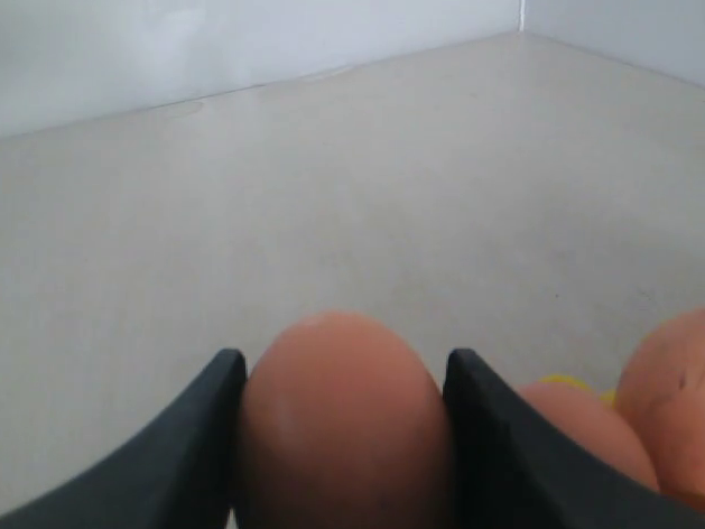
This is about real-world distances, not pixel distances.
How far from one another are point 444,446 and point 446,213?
260 millimetres

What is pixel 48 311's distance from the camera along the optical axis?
313mm

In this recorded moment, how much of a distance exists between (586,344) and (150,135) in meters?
0.470

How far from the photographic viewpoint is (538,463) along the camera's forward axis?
7.6 cm

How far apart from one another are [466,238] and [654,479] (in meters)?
0.229

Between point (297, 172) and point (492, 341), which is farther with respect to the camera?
point (297, 172)

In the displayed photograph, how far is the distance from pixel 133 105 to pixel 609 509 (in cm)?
65.4

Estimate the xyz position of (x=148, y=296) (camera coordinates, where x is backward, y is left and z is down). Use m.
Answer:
(-0.312, 0.114, 0.018)

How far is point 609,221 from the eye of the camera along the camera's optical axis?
1.034 ft

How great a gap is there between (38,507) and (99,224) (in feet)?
1.207

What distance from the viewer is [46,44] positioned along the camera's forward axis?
56.3 cm

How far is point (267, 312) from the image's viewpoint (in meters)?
0.285

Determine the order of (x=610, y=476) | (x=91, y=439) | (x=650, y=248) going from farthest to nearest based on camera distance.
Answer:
1. (x=650, y=248)
2. (x=91, y=439)
3. (x=610, y=476)

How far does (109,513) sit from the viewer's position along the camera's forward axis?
0.212 feet

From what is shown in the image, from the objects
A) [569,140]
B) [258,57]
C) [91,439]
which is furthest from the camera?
[258,57]

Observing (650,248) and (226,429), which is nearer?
(226,429)

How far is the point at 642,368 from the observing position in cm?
13.7

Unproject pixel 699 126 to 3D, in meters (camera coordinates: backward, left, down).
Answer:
(-0.406, -0.254, -0.102)

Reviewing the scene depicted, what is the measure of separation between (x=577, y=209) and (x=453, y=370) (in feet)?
0.833

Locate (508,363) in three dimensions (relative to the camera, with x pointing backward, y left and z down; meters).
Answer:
(-0.234, -0.065, 0.041)

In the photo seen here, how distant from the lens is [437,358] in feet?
0.793

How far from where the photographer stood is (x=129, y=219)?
1.312ft

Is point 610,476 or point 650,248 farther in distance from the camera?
point 650,248
